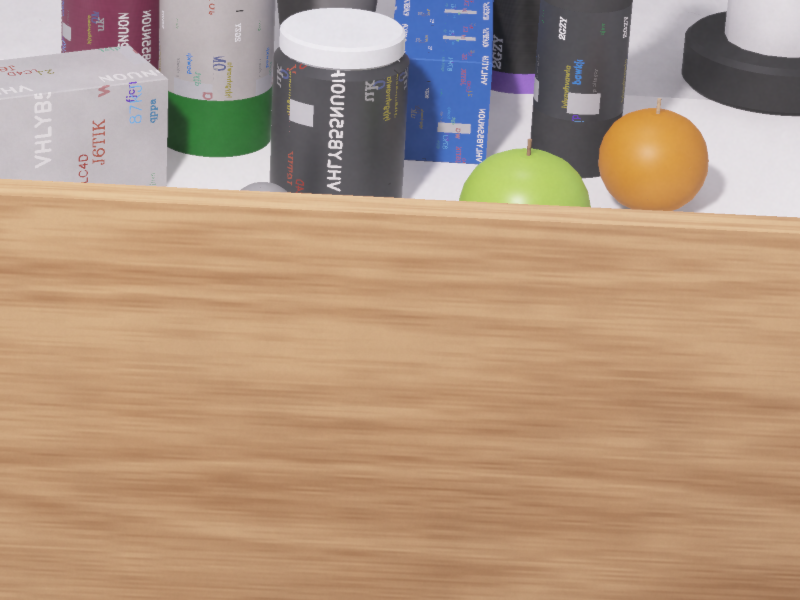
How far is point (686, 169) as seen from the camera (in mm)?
1786

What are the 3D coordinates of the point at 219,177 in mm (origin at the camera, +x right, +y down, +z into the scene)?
(-117, -80, 1838)

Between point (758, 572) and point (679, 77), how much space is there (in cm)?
71.8

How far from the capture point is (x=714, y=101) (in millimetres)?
2013

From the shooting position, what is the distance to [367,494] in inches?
54.60

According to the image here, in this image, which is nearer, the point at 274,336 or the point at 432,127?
the point at 274,336

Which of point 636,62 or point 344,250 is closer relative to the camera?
point 344,250

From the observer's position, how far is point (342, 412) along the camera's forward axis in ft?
4.488

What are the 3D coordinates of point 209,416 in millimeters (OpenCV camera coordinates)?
(-92, 56, 1369)

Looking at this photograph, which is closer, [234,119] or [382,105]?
[382,105]

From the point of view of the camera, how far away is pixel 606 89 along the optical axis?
1.846 meters

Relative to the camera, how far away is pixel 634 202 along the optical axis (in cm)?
179.8

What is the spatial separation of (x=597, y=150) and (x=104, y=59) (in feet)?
1.076

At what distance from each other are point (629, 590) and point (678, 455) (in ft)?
0.259

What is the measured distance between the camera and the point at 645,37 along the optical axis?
7.002 feet

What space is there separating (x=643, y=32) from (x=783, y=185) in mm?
306

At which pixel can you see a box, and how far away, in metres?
[447, 78], 1.856 metres

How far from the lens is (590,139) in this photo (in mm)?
1858
